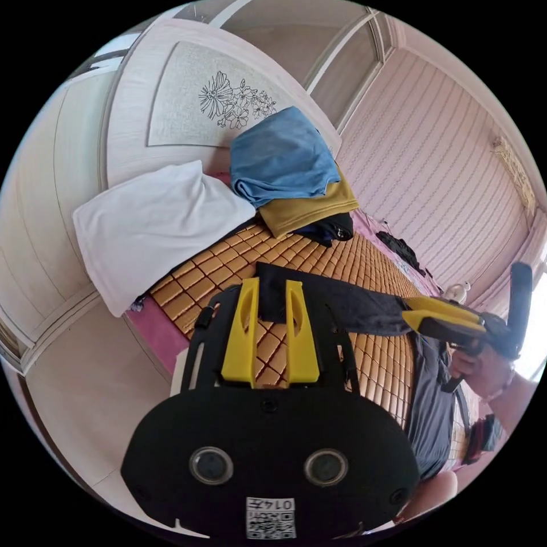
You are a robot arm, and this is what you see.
viewer distance to the spot at 277,146 (centimetres):
41.0
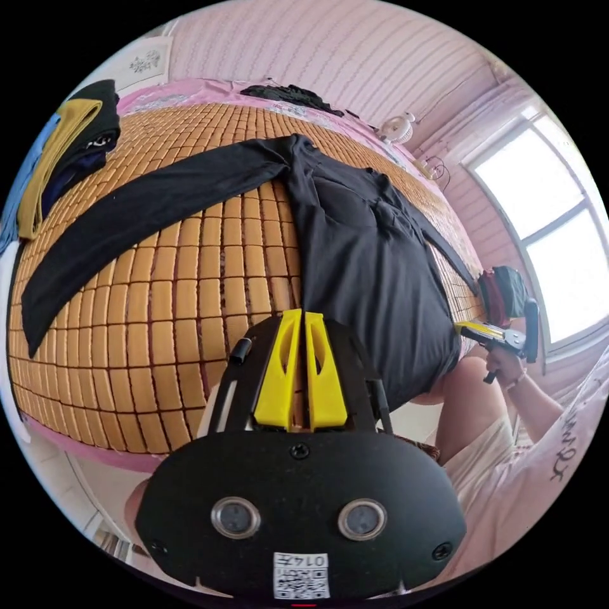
viewer distance to the spot at 412,188 (centimetres):
74.4
